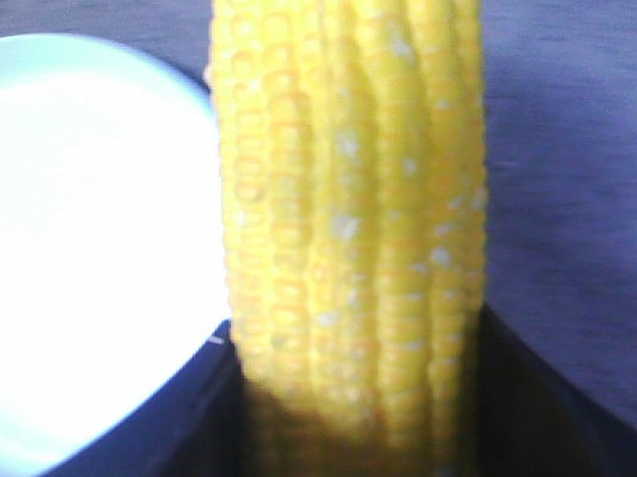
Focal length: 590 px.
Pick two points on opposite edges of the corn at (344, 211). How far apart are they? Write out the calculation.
True size ≈ 4.2 cm
Endpoints: (223, 215), (486, 207)
Size in pixels = √((486 − 223)² + (215 − 207)²) = 263 px
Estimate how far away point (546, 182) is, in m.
0.237
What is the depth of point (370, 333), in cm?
8.5
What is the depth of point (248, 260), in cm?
8.8
